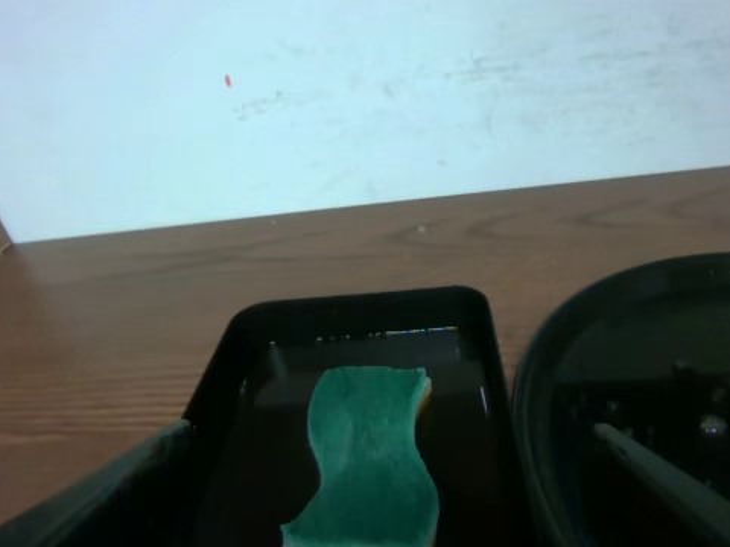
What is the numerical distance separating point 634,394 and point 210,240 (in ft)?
1.55

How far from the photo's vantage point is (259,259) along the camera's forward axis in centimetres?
53.6

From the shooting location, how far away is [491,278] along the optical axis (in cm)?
43.3

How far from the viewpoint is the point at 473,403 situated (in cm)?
31.0

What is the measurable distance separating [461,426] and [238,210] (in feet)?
1.41

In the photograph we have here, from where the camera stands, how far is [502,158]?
573mm

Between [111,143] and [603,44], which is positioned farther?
[111,143]

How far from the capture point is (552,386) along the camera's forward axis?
1.006 ft

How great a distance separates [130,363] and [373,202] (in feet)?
1.07

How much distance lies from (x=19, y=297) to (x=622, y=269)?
0.61m

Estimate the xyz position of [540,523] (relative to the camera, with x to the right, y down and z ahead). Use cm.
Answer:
(8.0, 11.4, 21.8)

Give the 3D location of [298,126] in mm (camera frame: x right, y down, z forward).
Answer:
(-74, -166, 563)

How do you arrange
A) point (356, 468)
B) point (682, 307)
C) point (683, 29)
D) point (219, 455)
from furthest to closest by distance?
point (683, 29), point (682, 307), point (219, 455), point (356, 468)

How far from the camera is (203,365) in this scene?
0.39 m

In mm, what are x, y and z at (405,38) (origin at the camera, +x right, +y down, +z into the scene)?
(42, -243, 507)

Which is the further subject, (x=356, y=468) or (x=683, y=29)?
(x=683, y=29)

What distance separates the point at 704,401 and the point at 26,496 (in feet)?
1.35

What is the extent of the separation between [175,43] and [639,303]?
0.51 meters

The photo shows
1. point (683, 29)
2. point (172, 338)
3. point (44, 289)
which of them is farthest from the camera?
point (44, 289)

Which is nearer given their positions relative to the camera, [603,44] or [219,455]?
[219,455]

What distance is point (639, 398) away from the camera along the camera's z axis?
0.29 m

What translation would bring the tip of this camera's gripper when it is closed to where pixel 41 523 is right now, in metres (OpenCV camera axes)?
(-0.043, -0.004, -0.034)

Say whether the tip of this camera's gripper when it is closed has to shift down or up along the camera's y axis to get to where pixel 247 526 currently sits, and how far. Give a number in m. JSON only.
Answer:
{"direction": "down", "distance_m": 0.101}

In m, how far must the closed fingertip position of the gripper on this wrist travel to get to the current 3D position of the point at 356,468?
0.17

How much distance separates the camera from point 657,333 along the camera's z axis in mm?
335

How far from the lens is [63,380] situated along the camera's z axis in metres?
0.41

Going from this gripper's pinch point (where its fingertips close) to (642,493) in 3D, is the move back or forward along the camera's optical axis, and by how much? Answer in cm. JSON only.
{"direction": "back", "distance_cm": 2.3}
